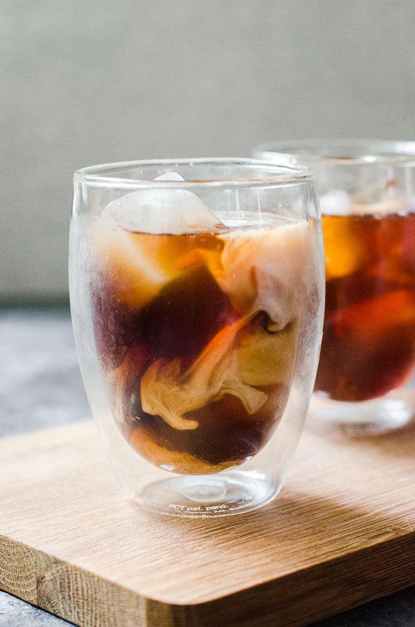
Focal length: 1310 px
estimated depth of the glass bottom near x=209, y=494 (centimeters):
48
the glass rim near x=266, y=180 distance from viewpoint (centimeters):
44
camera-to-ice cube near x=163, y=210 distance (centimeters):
44
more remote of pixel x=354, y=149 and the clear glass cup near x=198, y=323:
pixel x=354, y=149
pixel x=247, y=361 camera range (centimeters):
45
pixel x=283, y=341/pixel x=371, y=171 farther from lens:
pixel x=371, y=171
